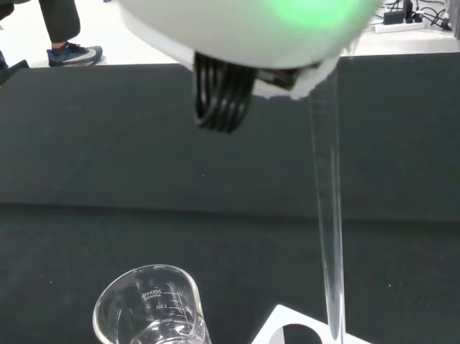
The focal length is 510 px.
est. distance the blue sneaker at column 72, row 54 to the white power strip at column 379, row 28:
149.1 cm.
